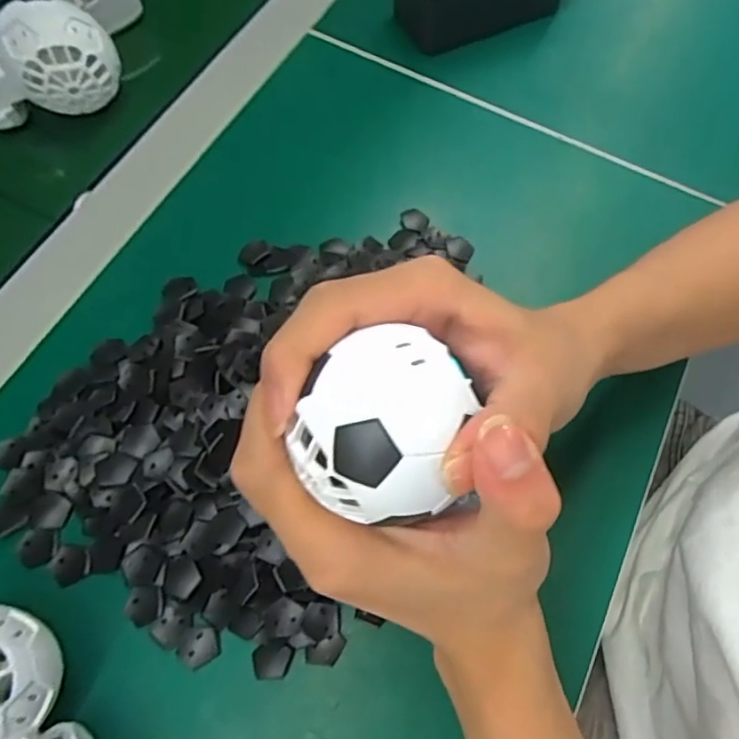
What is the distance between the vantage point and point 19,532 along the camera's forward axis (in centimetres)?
33.8

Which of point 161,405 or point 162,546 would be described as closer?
point 162,546

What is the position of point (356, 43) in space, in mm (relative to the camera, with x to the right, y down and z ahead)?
(-2, -245, 473)

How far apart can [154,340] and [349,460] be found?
0.761ft

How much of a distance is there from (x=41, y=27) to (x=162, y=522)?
0.992 feet

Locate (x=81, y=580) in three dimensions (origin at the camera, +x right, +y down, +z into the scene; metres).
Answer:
(-0.134, 0.105, 0.325)

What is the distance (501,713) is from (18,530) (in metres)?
0.254

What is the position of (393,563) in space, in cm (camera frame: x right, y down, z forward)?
(1.0, 6.3, 19.2)

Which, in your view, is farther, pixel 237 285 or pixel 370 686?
pixel 237 285

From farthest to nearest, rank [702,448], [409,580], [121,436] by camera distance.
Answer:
[702,448] → [121,436] → [409,580]

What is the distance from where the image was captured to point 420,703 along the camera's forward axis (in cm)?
29.8

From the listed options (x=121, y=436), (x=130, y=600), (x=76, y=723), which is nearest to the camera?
(x=76, y=723)

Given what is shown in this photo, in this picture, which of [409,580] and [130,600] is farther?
[130,600]

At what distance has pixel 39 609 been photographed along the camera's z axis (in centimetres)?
32.0

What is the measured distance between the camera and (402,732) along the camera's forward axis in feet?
0.956

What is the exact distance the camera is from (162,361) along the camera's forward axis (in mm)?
365

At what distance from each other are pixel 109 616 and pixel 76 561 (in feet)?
0.109

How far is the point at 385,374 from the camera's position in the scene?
17.4 centimetres

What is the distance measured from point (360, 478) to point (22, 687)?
18.9 centimetres

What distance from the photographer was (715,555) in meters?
0.311

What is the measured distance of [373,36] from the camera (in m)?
0.478

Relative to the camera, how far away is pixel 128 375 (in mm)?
368

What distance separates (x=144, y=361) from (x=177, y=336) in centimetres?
2.2
